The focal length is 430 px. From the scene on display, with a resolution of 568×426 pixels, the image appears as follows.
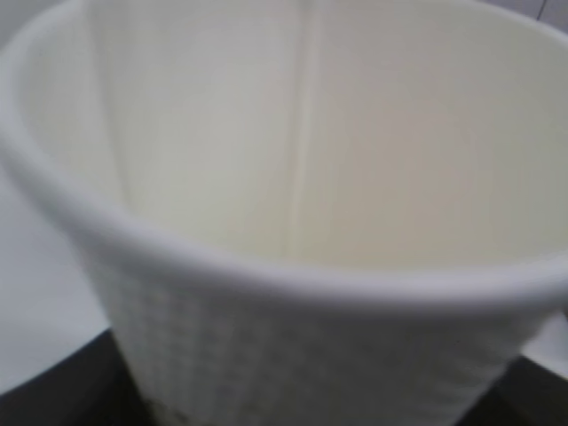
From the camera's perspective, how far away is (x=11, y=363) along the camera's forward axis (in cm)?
20.2

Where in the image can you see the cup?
[294,177]

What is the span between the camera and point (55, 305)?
23.3 centimetres

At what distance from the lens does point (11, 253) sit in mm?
255

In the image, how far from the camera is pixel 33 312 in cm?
22.7

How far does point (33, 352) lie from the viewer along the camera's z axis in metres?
0.210
